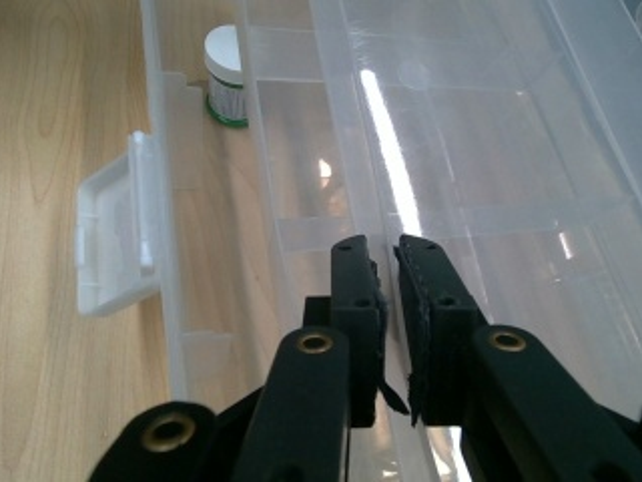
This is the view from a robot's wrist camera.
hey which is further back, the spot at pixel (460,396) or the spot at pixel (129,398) the spot at pixel (129,398)
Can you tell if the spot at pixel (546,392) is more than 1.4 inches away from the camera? yep
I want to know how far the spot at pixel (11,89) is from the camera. approx. 11.6 inches
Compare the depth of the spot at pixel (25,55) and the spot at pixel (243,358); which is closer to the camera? the spot at pixel (243,358)
